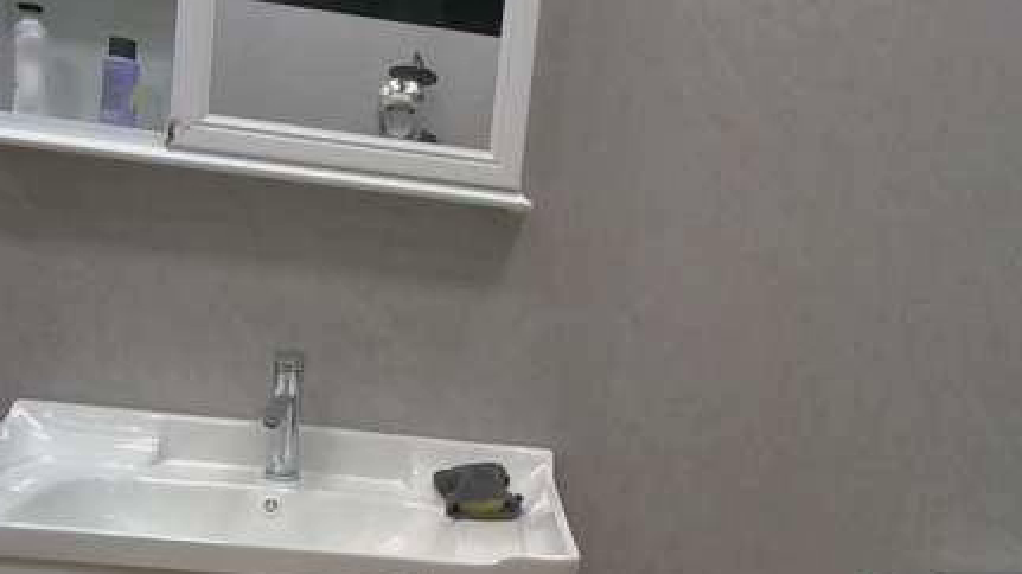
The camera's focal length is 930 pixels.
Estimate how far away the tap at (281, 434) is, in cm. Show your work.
True span ≈ 18.2 cm
Edges: (279, 480), (285, 352)
Apparent span = √((285 − 279)² + (480 − 352)²) = 128 px
Distance from the camera = focal length × true span ÷ apparent span = 930 × 18.2 ÷ 128 = 132.2 cm
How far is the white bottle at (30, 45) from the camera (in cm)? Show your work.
True span ≈ 13.6 cm
Edges: (30, 3), (30, 112)
Apparent span = 112 − 3 = 109 px
Distance from the camera = focal length × true span ÷ apparent span = 930 × 13.6 ÷ 109 = 116.0 cm
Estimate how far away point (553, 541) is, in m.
1.059
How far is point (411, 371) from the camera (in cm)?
135.9
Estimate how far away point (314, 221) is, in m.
1.314
